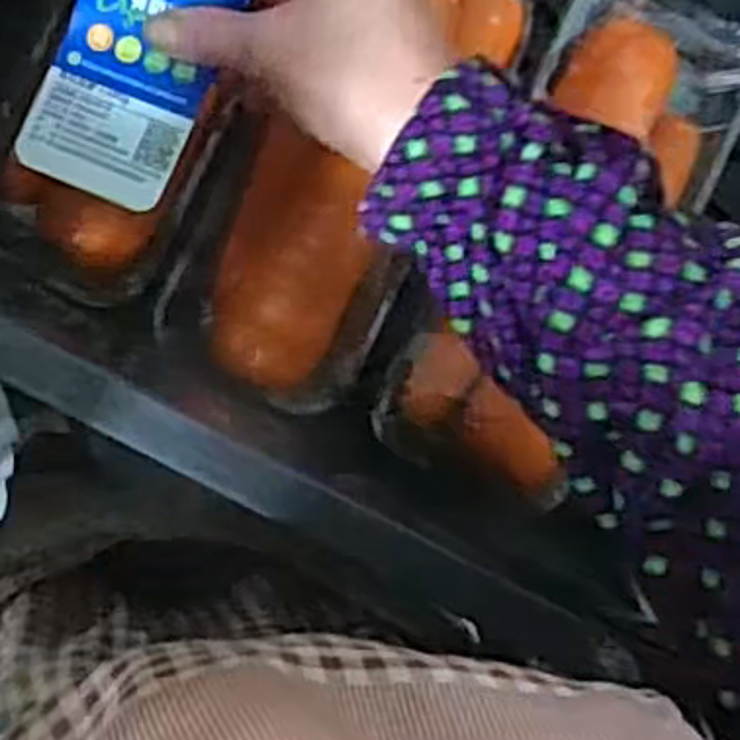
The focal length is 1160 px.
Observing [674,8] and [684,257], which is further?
[674,8]

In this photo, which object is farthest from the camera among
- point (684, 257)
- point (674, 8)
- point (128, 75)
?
point (674, 8)

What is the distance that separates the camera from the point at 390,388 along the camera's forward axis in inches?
20.61

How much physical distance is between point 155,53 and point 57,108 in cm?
4.2

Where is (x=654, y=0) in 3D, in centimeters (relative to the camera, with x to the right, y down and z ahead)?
(12.9, -17.0, 54.5)

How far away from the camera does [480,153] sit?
355mm

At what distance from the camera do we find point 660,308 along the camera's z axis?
1.134ft

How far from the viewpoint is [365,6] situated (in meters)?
0.375

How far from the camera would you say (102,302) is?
1.624ft

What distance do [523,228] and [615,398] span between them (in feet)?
0.184

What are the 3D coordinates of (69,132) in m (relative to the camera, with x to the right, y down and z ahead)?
(-0.112, -0.089, 0.416)

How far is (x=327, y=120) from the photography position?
380mm

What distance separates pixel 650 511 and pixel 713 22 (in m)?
0.282

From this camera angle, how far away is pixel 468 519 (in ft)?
1.689

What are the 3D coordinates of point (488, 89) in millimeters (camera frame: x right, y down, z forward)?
(36, -88, 365)

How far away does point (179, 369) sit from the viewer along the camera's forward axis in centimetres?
50.2

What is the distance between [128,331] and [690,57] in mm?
281

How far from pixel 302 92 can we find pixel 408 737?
21.4 cm

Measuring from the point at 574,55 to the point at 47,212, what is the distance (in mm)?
241

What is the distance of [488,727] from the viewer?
0.839 ft

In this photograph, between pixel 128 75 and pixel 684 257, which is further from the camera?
pixel 128 75

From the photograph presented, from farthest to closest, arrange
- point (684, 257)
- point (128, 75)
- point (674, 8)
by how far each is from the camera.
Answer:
point (674, 8)
point (128, 75)
point (684, 257)
